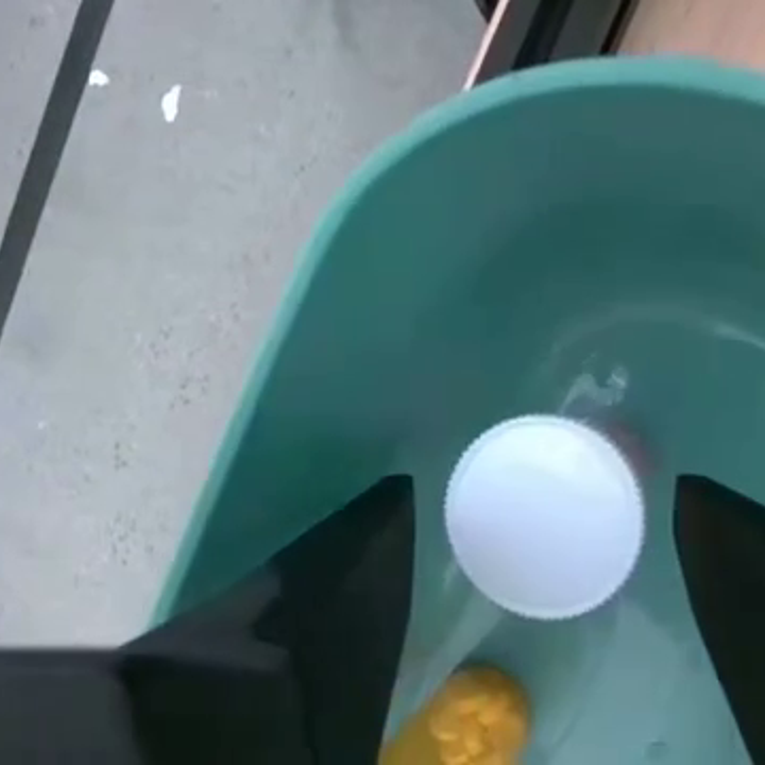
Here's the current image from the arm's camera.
Relative to the end effector, the teal plastic bin at 436,277 falls on the left.
Measured left/right from the fingertips, the white-capped medicine bottle at 542,517 sits 0.3cm to the left.
